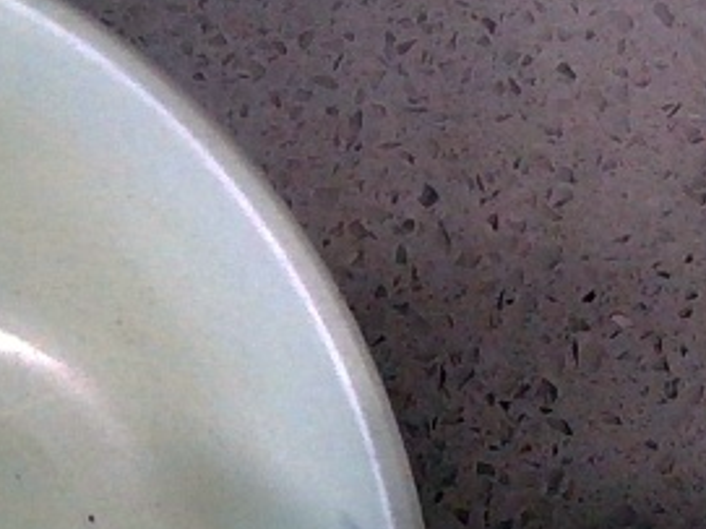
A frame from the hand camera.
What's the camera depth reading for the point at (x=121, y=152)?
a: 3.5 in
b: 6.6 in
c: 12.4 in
a
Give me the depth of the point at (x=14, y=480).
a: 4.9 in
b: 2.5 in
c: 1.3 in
a
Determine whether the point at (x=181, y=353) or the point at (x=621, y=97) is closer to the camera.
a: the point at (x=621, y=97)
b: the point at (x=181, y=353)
b
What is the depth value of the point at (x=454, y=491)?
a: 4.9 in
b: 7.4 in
a
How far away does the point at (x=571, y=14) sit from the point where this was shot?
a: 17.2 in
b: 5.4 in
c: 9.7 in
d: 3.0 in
b
